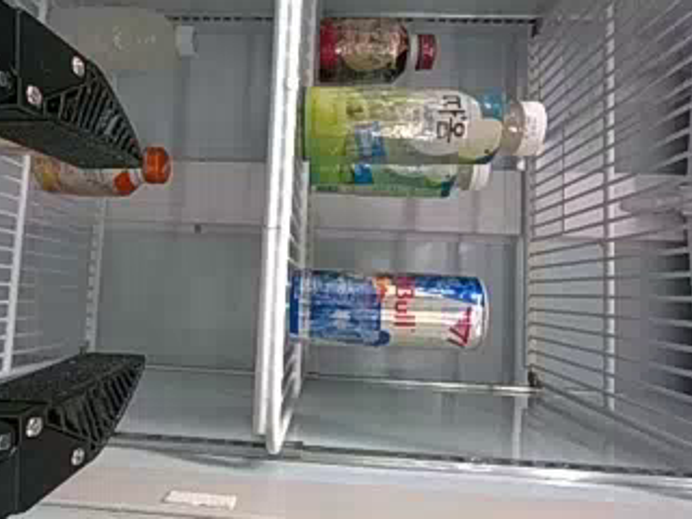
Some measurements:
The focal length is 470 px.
**Question:** Work out how long the bottle located at (x=368, y=124) is.
A. 17.2 centimeters
B. 37.7 centimeters
**Answer:** A.

**Question:** Before the grasp: does the bottle located at (x=368, y=124) fit within a 2.9 centimeters grip aperture?
A. Yes
B. No
**Answer:** B.

**Question:** the depth at the bottle located at (x=368, y=124)?
A. 33.4 centimeters
B. 47.3 centimeters
**Answer:** A.

